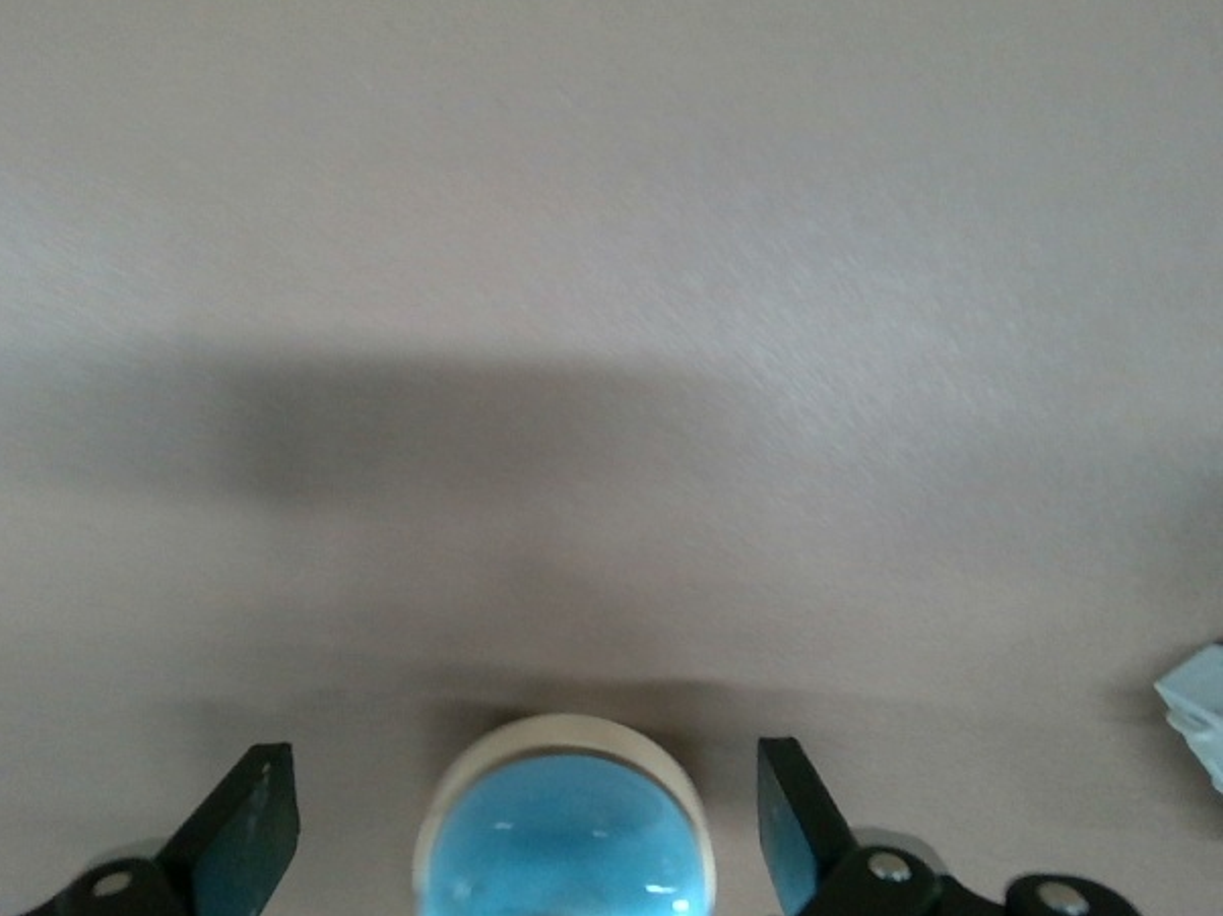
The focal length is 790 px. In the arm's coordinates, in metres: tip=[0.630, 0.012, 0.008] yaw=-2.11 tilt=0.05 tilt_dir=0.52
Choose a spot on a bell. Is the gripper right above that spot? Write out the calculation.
Bell: pixel (555, 839)
Going straight down, the gripper lands at: (525, 754)
Offset right in the image: about 0.008 m
Offset up in the image: about -0.006 m
Image right, in the arm's axes = (cos(yaw), sin(yaw)) = (cos(-2.11), sin(-2.11)) = (-0.513, -0.858)
Image up, in the arm's axes = (-sin(yaw), cos(yaw)) = (0.858, -0.513)
Move = offset right * image right + offset up * image up = 0.008 * (-0.513, -0.858) + (-0.006) * (0.858, -0.513) = (-0.009, -0.004) m
Goal = tip + move = (0.630, 0.012) + (-0.009, -0.004) = (0.621, 0.008) m
Distance to move = sqrt((-0.009)^2 + (-0.004)^2) = 0.010 m
Lined up (within 0.02 m)? 0.010 < 0.02, so yes
